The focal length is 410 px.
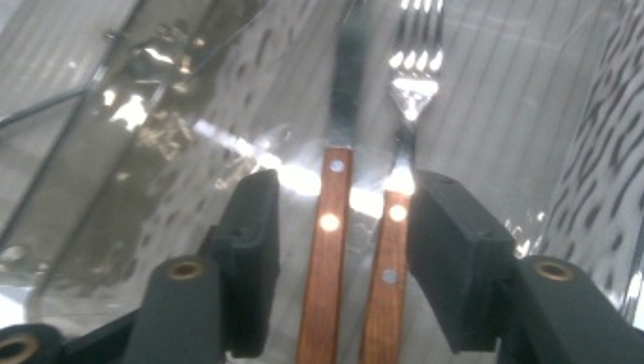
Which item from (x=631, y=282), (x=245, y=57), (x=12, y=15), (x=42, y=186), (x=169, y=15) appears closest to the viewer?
(x=631, y=282)

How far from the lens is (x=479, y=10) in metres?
0.220

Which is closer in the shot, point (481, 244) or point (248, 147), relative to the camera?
point (481, 244)

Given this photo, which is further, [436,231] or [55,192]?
[55,192]

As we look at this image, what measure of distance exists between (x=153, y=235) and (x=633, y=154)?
0.172 metres

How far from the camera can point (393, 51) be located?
21.7cm

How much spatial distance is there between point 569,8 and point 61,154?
0.247 metres

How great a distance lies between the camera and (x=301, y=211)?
19.8 centimetres

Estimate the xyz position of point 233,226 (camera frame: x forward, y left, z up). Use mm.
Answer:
(77, 17, -8)

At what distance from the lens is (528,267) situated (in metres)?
0.070

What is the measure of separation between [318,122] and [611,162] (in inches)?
4.87

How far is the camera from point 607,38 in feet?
0.686

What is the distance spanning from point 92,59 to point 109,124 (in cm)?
12.4

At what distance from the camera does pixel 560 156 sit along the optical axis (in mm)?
195

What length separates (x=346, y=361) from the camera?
178mm

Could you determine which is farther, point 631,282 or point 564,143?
point 564,143

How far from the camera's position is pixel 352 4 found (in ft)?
0.746

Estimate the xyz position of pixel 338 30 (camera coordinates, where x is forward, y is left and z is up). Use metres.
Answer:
(0.223, -0.009, 0.083)

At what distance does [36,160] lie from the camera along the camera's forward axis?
0.716ft

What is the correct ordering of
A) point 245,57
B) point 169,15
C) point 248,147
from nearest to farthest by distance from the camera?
point 169,15, point 245,57, point 248,147

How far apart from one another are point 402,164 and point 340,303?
71mm

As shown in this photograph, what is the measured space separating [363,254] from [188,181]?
0.086 m

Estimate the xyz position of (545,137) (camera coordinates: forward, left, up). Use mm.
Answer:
(198, -107, 21)
